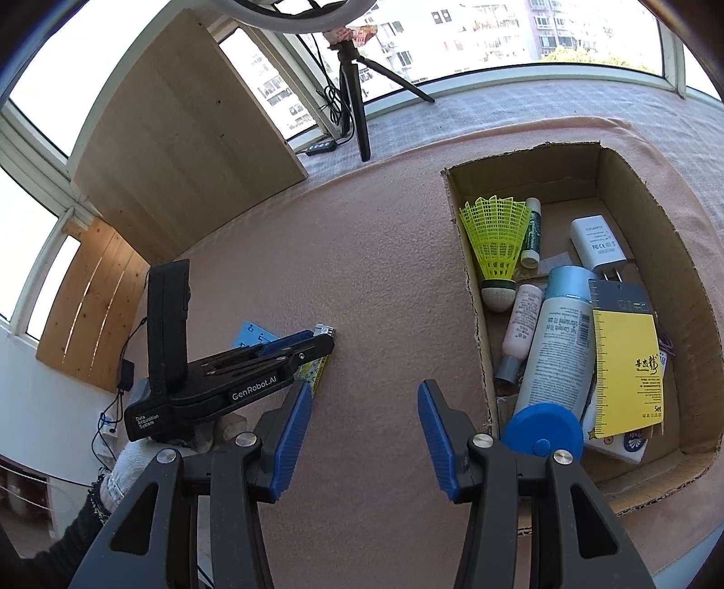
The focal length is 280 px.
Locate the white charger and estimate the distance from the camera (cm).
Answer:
(596, 243), 15.3 cm

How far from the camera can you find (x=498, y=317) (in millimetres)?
197

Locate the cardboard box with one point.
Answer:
[652, 213]

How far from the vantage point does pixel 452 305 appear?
22.5 cm

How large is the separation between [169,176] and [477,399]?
24.53 inches

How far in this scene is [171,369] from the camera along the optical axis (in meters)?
0.140

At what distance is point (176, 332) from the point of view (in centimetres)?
14.4

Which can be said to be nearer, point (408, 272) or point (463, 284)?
point (463, 284)

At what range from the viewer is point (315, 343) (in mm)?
230

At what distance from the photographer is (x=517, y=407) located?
0.149 m

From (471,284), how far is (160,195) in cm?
62.5

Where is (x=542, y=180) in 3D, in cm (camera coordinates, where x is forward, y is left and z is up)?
(19.4, -16.3, 12.2)

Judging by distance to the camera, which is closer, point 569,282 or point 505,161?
point 569,282

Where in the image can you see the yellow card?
(629, 367)

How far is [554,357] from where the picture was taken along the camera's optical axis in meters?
0.141

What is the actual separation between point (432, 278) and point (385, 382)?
3.94 inches

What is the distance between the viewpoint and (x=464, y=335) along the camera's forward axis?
21.0 centimetres

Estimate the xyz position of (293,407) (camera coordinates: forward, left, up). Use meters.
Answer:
(0.097, 0.026, -0.034)

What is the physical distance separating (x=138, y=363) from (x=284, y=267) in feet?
1.561

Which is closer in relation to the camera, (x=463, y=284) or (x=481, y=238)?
(x=481, y=238)
